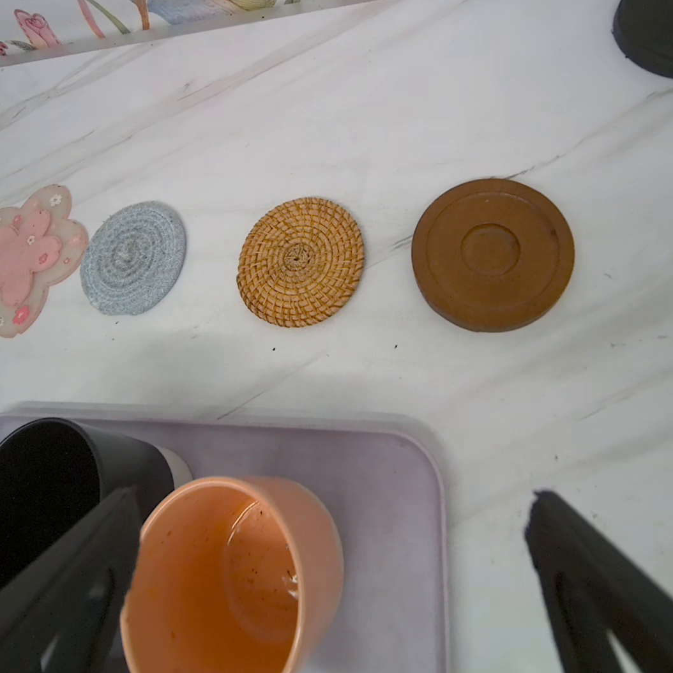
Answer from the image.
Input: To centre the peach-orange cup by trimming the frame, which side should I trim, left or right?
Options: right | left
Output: right
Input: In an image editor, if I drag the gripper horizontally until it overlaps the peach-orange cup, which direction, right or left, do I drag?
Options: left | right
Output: left
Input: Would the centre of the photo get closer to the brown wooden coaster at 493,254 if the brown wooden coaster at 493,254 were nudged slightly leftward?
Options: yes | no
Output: yes
